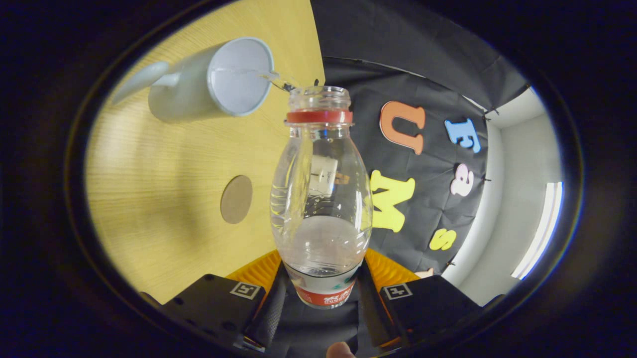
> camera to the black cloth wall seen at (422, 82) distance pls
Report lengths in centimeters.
approximately 75.0 cm
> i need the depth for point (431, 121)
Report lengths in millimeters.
approximately 817 mm
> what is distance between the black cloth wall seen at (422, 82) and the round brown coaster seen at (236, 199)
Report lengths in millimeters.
approximately 1296 mm
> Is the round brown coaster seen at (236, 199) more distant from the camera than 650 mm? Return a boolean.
false
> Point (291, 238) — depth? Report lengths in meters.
approximately 0.086 m
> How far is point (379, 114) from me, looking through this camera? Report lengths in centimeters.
approximately 79.4 cm
